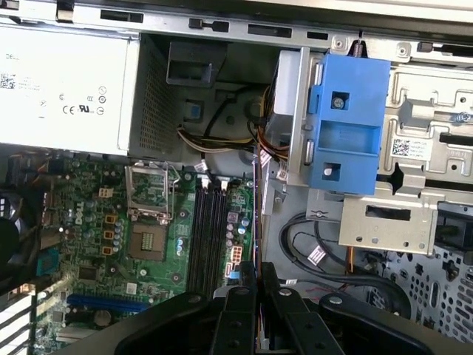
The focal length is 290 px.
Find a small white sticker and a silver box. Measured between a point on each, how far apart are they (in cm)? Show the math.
Small white sticker: at (410, 147), depth ≈ 18.4 cm
Silver box: at (59, 81), depth ≈ 19.2 cm
Offset across the image ≈ 23.3 cm
Depth offset = 19.2 - 18.4 = 0.8 cm
Distance = sqrt(offset across the image^2 + depth offset^2) = sqrt(23.3^2 + 0.8^2) = 23.3 cm
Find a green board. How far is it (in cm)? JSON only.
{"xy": [89, 222], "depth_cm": 33.9}
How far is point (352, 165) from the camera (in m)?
0.177
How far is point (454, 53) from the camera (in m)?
0.178
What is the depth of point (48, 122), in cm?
19.3
